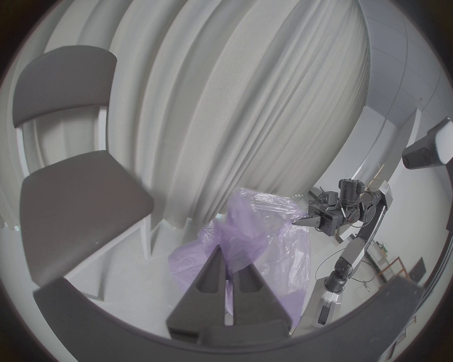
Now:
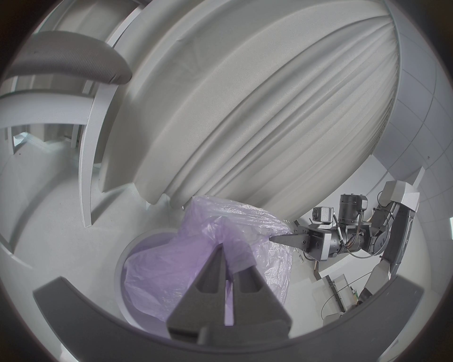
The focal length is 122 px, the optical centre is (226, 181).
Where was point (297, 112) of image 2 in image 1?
[258, 135]
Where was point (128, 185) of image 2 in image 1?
[162, 221]
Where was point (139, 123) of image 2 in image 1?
[156, 192]
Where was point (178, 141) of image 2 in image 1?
[184, 190]
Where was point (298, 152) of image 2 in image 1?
[278, 149]
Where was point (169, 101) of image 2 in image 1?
[167, 171]
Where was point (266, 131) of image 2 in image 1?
[237, 161]
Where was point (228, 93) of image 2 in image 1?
[201, 155]
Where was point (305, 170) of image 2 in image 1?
[291, 159]
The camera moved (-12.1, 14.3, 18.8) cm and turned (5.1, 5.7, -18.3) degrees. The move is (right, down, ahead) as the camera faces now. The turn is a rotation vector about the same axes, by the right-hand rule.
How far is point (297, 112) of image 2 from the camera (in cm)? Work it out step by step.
In image 1: (258, 135)
Lens distortion: too large to triangulate
Depth: about 38.3 cm
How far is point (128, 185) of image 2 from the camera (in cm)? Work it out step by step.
In image 1: (162, 221)
Lens distortion: too large to triangulate
Depth: about 44.7 cm
